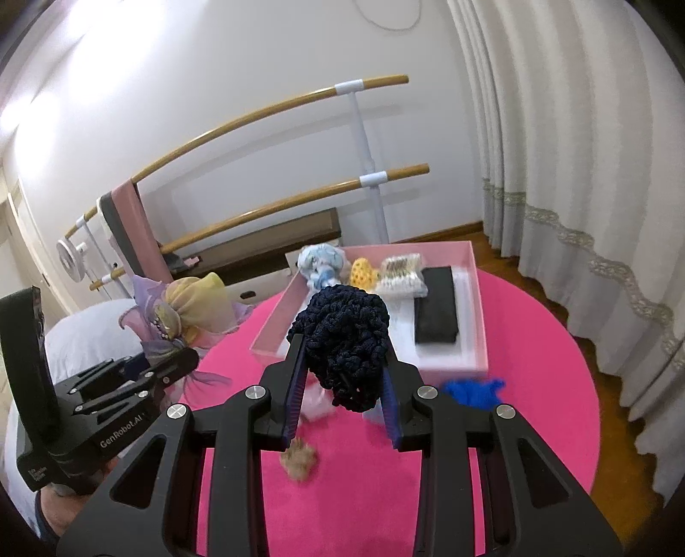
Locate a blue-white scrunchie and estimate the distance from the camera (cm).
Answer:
[319,263], 39.8 cm

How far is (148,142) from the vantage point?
1.151 meters

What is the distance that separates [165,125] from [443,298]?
1686 mm

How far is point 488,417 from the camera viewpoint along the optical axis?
6.7 centimetres

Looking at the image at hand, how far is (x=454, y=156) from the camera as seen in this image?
1.415 meters

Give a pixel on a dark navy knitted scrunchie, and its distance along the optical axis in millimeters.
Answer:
(345, 339), 109 millimeters

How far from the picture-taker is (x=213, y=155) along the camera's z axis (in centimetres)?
130.5

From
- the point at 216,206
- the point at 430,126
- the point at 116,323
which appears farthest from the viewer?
the point at 216,206

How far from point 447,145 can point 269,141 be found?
3.419 ft

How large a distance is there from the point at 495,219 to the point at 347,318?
1.576 m

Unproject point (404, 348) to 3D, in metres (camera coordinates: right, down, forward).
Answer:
(0.079, 0.089, 0.318)

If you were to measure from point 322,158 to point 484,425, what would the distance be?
1.513m

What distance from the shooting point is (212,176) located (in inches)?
54.52

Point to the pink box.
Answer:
(478,326)

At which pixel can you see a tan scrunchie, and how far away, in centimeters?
(300, 461), 21.3 centimeters

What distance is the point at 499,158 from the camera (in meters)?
1.087

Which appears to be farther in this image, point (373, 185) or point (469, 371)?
point (373, 185)

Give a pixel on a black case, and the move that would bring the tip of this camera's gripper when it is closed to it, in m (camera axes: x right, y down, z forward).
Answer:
(437, 311), offset (0.118, 0.005, 0.183)

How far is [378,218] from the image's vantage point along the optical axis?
1371 mm

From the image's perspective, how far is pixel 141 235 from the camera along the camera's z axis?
1.218m

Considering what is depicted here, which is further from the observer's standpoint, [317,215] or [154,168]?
[317,215]

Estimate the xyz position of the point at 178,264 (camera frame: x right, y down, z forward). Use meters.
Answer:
(-1.037, -0.082, 1.467)
